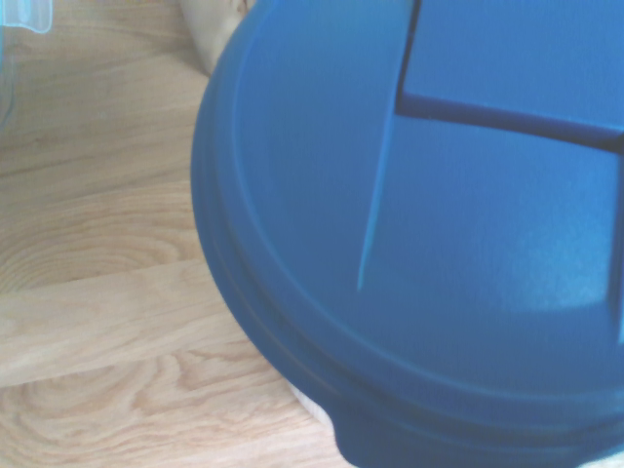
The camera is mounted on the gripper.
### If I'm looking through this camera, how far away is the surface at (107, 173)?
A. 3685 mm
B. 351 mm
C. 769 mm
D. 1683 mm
B

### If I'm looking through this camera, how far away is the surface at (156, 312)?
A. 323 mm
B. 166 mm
A

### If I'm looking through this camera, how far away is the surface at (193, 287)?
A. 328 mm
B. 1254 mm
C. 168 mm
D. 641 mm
A

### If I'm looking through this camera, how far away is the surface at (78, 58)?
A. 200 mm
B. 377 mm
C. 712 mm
B

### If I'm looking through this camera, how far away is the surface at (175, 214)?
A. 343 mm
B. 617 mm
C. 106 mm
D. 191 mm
A

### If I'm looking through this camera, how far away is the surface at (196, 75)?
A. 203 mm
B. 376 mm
B

